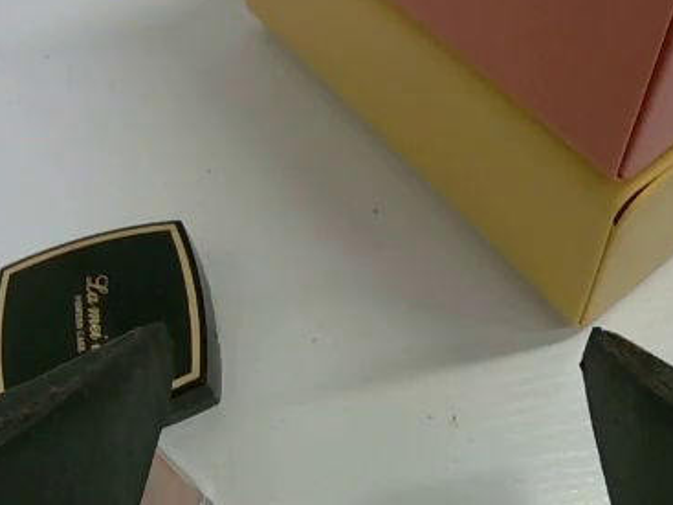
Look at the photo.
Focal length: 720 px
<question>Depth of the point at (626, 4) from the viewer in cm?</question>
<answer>Approximately 12.6 centimeters.</answer>
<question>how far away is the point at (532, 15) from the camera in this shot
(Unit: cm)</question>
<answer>I'd say 14.9 centimeters.</answer>
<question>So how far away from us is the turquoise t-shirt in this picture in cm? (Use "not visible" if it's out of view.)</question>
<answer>not visible</answer>
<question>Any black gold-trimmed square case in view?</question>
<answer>Yes.</answer>
